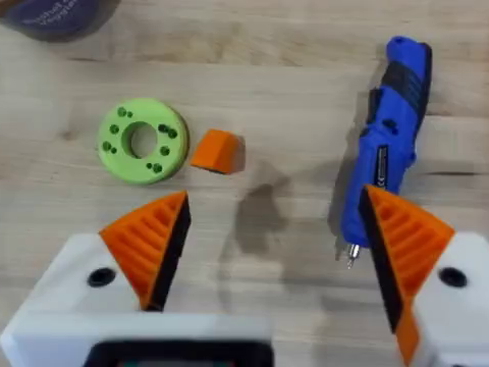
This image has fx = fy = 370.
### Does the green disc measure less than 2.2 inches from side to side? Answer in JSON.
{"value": false}

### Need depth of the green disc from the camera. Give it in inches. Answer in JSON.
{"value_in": 14.8}

